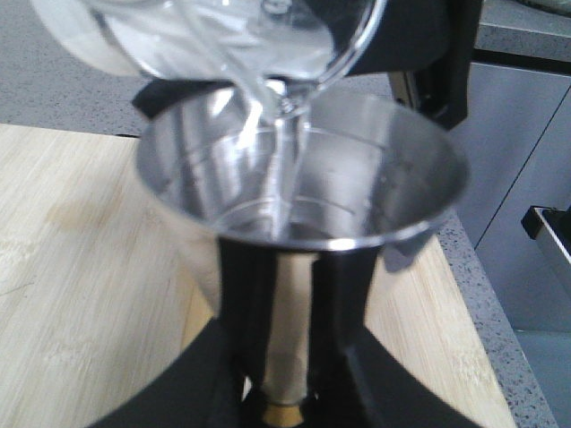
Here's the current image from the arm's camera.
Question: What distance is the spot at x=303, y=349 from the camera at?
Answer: I'd say 7.5 cm.

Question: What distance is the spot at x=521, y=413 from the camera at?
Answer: I'd say 20.0 cm.

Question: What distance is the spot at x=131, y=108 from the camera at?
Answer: I'd say 33.9 cm.

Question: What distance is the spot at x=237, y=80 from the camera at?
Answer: I'd say 8.7 cm.

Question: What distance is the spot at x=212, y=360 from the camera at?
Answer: I'd say 7.5 cm.

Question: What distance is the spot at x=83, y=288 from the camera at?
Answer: I'd say 18.9 cm.

